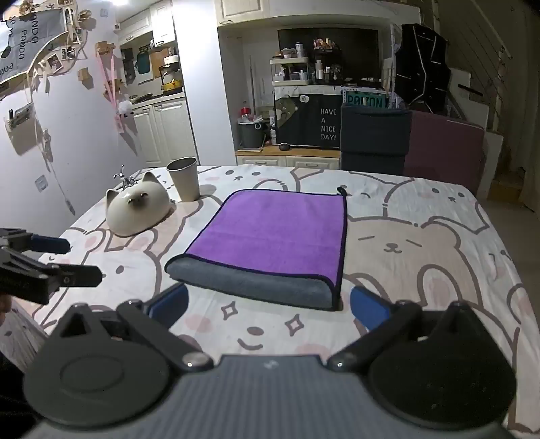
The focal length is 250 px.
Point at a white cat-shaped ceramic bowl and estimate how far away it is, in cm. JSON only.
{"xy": [134, 209], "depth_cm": 52.4}
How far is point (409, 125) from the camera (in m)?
1.06
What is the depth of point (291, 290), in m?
0.37
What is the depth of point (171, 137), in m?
2.46
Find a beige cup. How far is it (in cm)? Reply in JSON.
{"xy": [182, 170], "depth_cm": 57.9}
